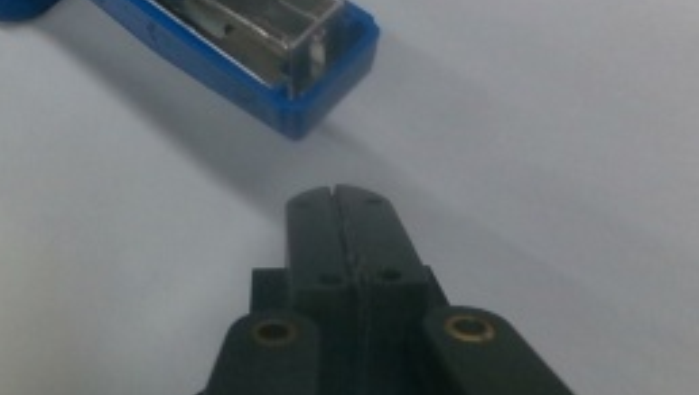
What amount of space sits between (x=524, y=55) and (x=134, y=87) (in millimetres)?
90

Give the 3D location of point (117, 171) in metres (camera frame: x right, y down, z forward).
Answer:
(-0.050, -0.006, 0.122)

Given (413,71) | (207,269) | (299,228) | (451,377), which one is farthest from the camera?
(413,71)

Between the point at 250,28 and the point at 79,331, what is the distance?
2.58 inches

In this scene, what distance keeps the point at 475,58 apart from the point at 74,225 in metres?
0.096

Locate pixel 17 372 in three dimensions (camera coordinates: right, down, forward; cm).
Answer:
(-6.2, 3.3, 10.4)

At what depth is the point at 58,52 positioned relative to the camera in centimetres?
13.2

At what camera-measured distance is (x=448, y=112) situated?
134 millimetres

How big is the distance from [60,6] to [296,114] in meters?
0.081

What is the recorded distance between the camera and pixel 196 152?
125 millimetres

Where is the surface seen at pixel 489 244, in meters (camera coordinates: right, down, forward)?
(0.027, 0.009, 0.121)

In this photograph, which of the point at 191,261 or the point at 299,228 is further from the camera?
the point at 191,261

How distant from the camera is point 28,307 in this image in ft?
0.357

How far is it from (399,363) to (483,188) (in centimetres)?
5.9

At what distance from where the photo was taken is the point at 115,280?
0.112m

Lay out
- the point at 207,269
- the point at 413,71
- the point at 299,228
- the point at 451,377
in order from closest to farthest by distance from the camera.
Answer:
1. the point at 451,377
2. the point at 299,228
3. the point at 207,269
4. the point at 413,71

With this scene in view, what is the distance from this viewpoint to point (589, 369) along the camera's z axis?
4.45 inches

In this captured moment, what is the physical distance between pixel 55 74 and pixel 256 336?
9.6 centimetres

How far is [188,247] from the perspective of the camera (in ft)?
0.381

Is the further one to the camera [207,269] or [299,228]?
[207,269]

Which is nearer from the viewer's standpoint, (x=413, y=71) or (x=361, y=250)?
(x=361, y=250)

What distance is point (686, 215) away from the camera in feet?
0.418

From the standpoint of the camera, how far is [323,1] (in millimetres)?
98
